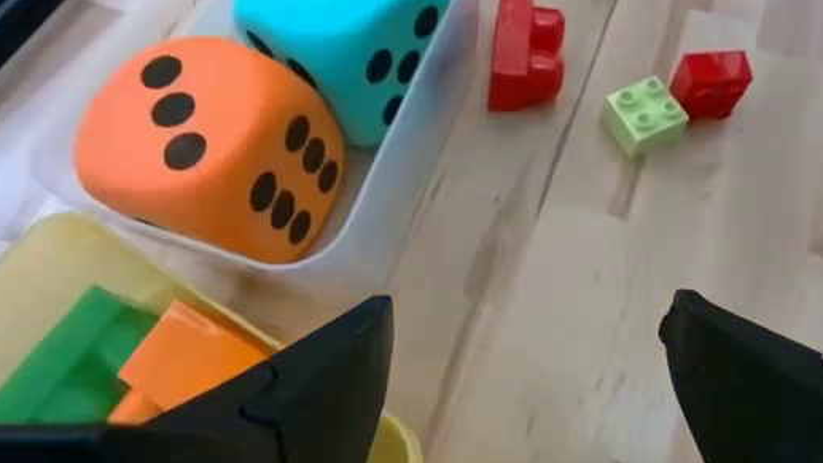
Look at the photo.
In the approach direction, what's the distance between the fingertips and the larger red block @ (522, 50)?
19.3 cm
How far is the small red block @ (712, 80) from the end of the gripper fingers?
20.5 cm
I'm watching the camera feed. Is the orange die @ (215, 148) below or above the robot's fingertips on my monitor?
above
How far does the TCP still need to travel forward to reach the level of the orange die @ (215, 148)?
9.4 cm
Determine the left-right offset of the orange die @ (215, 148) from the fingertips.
left: 11.0 cm
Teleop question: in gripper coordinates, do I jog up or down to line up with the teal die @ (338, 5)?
up
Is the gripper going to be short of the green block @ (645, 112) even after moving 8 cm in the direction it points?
yes
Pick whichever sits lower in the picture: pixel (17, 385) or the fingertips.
pixel (17, 385)
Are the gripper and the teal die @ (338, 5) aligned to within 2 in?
no
